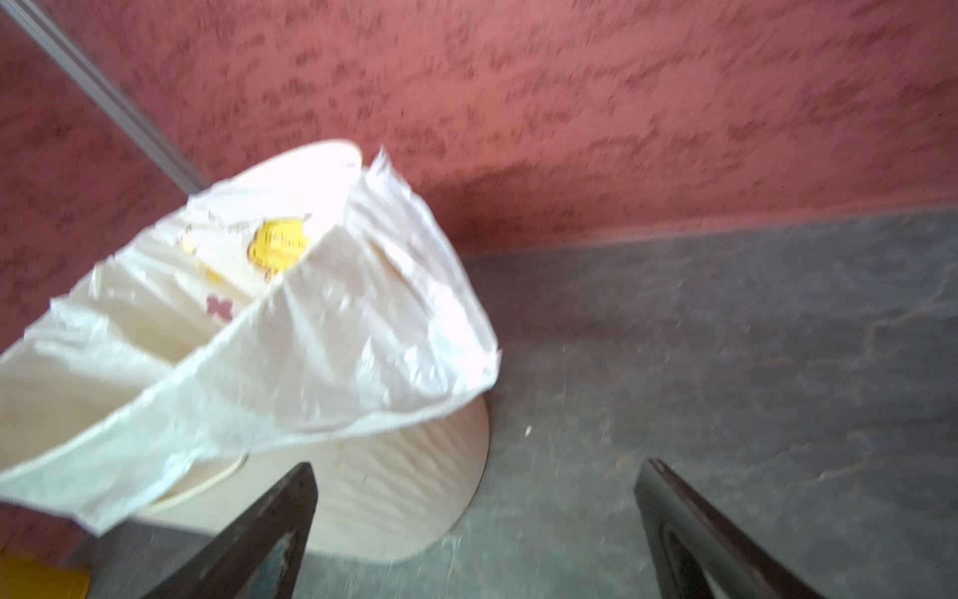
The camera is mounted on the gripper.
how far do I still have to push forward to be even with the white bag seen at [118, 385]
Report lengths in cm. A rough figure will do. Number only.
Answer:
12
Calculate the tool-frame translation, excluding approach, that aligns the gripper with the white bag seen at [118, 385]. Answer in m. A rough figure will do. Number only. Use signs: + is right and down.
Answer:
[-0.25, 0.07]
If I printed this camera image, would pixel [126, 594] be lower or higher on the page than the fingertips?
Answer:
lower
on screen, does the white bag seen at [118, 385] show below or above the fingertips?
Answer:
above
